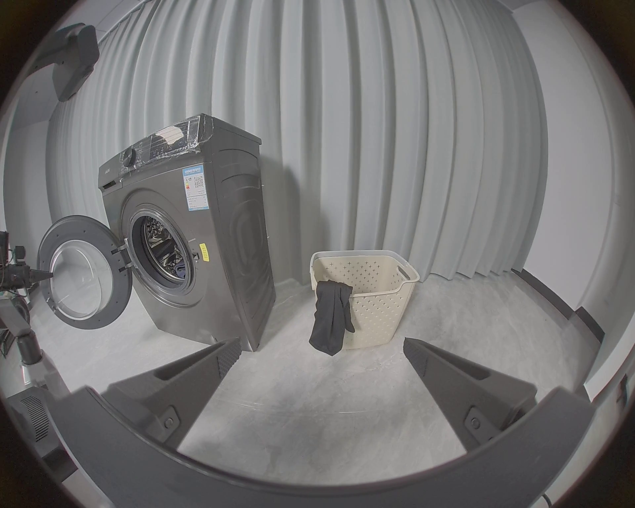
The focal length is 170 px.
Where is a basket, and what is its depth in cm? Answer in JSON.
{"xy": [382, 279], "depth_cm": 78.5}
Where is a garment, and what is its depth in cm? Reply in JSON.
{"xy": [331, 307], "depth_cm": 48.2}
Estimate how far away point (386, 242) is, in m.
1.016
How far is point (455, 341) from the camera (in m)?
0.638
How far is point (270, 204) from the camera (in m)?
0.885
